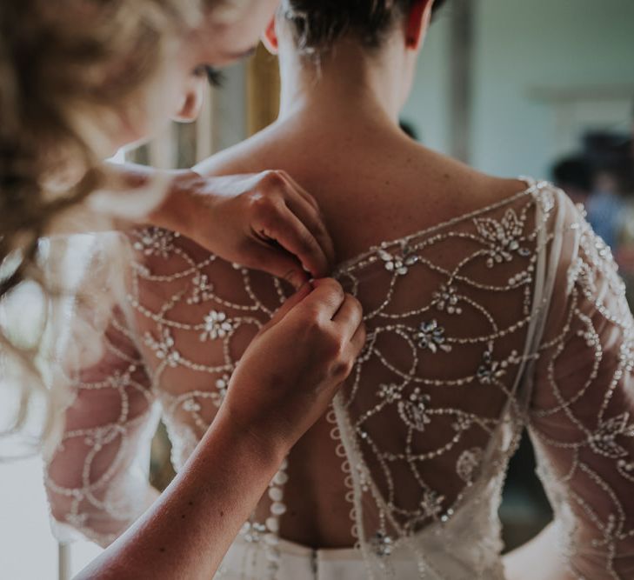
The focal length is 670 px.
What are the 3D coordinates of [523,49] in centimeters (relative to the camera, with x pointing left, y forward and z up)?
(-170, 555, 198)

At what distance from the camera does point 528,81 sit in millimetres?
5598

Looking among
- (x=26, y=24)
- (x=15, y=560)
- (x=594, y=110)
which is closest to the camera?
(x=26, y=24)

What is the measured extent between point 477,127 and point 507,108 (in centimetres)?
29

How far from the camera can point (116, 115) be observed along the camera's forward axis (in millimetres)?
534

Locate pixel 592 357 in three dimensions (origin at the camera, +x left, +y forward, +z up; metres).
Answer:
(-0.34, 0.83, -0.08)

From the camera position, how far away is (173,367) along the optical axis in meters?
0.90

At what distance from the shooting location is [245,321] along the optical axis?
0.85m

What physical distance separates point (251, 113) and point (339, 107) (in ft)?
4.78

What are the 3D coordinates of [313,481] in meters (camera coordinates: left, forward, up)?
(0.00, 0.89, -0.25)

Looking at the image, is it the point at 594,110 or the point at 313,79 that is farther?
the point at 594,110

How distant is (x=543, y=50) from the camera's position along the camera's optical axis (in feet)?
18.2

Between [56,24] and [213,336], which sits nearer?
[56,24]

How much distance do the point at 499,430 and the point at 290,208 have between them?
1.34 ft

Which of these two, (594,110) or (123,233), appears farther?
(594,110)

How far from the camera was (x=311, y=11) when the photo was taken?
0.86m

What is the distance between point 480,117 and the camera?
18.5ft

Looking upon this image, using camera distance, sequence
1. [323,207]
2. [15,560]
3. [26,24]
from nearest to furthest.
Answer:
[26,24], [323,207], [15,560]

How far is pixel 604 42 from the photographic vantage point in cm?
559

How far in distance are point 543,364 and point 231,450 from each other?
449 mm

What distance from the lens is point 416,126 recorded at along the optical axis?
5570 mm

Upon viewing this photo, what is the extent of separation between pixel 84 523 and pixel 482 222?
0.78 metres

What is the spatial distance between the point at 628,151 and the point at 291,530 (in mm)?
5289
